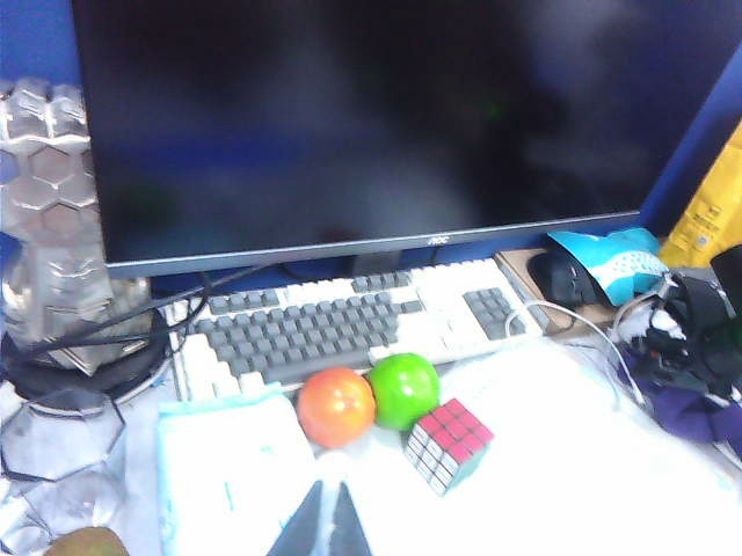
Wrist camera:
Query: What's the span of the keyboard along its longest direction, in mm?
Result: 429
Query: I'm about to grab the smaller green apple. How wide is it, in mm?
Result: 66
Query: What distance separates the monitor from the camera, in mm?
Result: 380
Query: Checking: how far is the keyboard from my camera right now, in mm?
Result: 660
